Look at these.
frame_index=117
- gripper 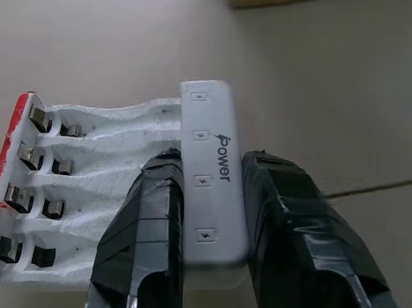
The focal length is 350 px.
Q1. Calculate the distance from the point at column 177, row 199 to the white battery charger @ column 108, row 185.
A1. ~4 cm.

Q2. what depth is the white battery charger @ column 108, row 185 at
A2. ~11 cm.

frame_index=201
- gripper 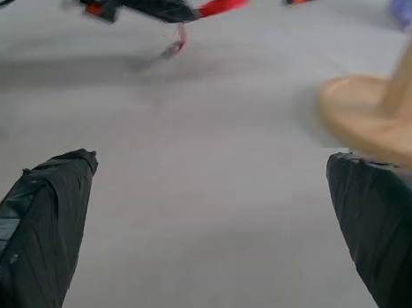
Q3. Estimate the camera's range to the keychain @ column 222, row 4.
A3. ~30 cm.

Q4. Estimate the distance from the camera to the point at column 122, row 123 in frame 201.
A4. ~25 cm.

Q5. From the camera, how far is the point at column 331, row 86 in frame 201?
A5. ~30 cm.

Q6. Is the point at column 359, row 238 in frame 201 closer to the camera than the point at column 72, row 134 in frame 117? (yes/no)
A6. Yes.

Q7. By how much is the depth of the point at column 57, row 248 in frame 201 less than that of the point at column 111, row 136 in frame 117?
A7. 5 cm.

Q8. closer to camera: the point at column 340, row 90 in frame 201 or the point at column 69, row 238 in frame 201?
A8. The point at column 69, row 238 in frame 201.

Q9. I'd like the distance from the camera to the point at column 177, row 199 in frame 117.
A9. ~7 cm.

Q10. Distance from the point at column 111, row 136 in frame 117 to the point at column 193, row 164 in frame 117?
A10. ~4 cm.

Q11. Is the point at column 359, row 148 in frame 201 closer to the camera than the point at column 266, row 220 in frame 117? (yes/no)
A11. No.

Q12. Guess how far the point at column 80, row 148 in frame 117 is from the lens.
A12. ~11 cm.

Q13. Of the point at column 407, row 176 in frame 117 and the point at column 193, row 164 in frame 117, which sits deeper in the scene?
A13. The point at column 407, row 176 in frame 117.

